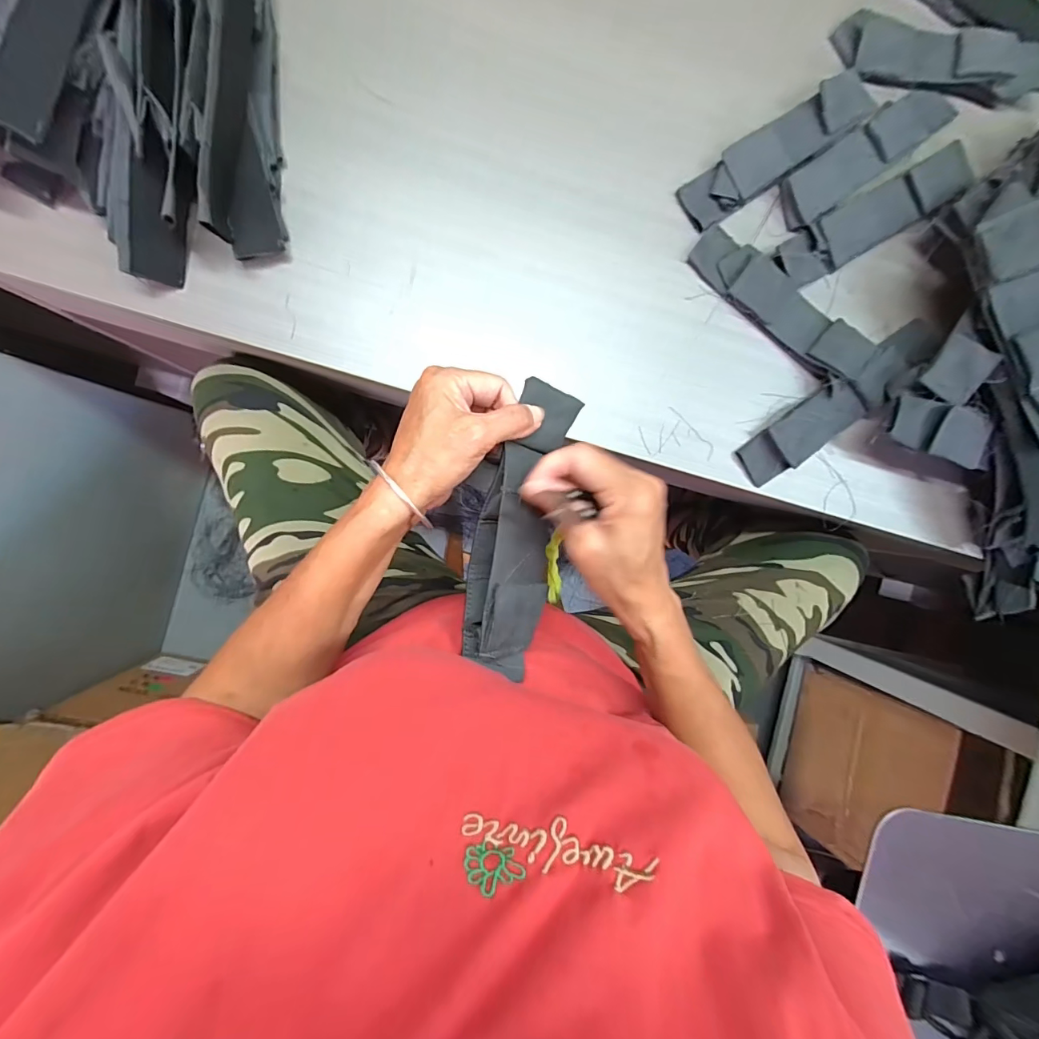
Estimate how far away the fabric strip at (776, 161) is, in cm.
42.6
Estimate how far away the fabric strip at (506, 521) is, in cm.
31.1
